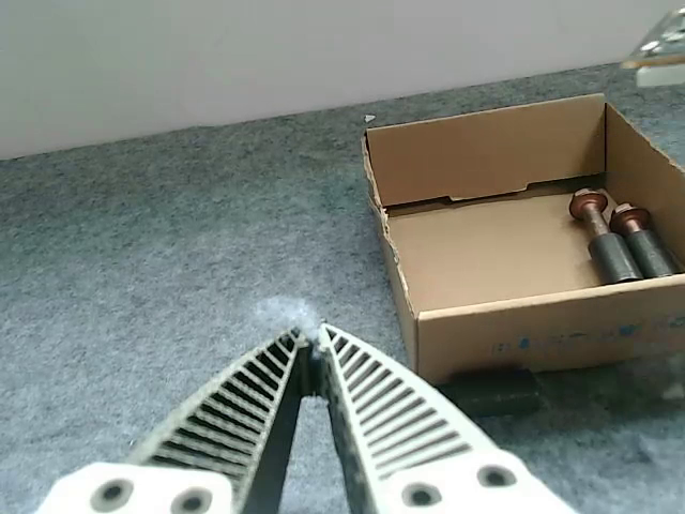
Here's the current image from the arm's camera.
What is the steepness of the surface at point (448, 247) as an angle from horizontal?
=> 1°
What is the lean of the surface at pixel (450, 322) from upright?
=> 2°
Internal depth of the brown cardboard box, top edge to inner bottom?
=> 5.2cm
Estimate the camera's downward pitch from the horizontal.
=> 43°
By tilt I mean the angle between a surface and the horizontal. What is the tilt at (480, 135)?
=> 68°
